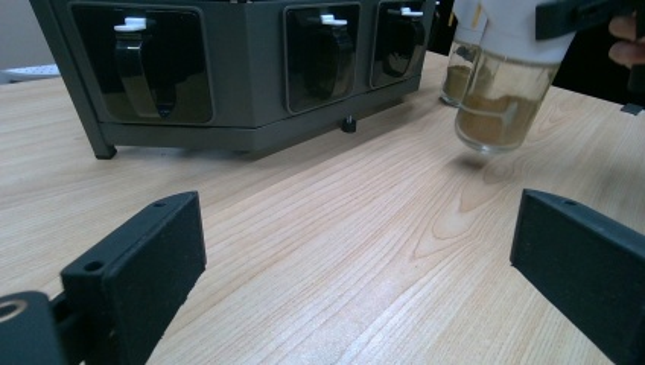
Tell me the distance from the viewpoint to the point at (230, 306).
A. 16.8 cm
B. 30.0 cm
A.
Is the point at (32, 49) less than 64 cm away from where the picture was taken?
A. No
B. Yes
A.
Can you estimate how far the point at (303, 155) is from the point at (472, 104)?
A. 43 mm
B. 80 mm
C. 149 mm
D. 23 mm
C.
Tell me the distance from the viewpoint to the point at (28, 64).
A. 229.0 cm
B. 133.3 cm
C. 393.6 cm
B.
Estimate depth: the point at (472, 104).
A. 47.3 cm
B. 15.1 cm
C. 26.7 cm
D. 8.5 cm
C.
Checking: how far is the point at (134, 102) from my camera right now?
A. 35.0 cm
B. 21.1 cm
B.
